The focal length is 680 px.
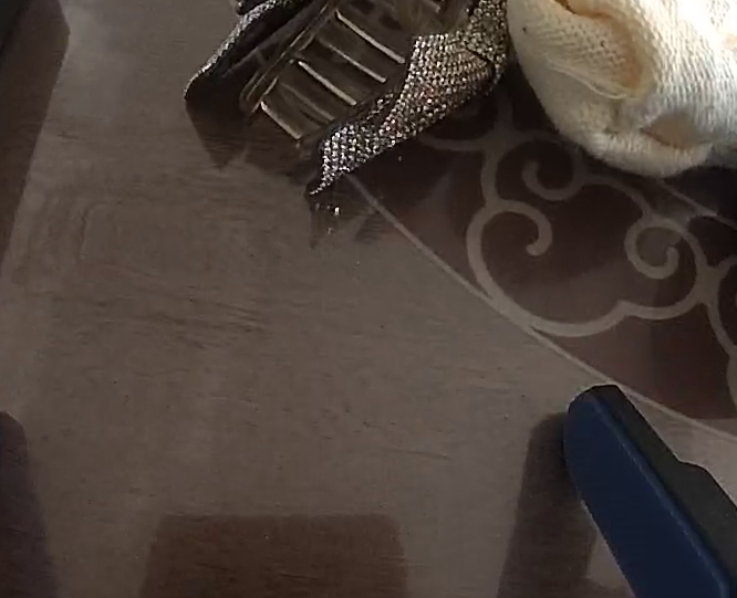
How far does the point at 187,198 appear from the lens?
138 millimetres

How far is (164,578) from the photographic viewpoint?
10.9 centimetres

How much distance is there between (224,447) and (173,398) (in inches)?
0.52

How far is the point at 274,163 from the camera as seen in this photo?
145mm

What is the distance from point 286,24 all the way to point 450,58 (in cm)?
3.8

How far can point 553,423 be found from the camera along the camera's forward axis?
0.129 metres

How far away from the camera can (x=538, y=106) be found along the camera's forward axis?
159 millimetres

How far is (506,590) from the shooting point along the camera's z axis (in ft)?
0.378

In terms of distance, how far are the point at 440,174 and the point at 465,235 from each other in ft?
0.052

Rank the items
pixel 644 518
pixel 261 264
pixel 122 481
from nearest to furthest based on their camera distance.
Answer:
pixel 644 518 → pixel 122 481 → pixel 261 264

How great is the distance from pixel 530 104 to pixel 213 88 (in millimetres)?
77

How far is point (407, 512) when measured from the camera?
0.119 meters

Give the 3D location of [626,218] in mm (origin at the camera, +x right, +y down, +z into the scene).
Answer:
(60, -17, 149)

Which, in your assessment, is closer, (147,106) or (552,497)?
(552,497)

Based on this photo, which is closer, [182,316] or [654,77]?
[654,77]

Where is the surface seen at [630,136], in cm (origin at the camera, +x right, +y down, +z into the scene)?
(5.1, -2.9, 12.1)

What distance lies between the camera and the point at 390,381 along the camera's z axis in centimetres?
12.8

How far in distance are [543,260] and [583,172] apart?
2.7 cm

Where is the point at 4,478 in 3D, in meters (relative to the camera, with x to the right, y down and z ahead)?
(-0.066, 0.036, 0.111)

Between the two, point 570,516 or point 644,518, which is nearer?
point 644,518

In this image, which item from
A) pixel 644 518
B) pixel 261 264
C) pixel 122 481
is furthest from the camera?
pixel 261 264

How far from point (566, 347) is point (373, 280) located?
42mm

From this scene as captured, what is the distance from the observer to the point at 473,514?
0.120 metres
